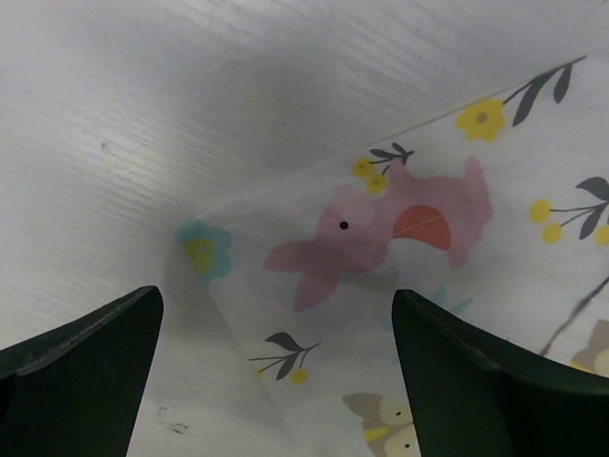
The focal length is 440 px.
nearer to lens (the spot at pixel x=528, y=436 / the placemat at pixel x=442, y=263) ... The spot at pixel x=528, y=436
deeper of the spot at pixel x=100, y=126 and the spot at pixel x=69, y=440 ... The spot at pixel x=100, y=126
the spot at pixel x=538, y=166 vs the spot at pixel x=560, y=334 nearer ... The spot at pixel x=538, y=166
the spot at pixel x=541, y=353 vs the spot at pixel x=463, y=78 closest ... The spot at pixel x=463, y=78
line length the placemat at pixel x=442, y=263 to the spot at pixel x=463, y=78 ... 2.4 in
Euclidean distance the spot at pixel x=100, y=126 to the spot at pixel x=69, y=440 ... 3.5 in
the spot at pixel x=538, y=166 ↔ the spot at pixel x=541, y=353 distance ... 3.0 in
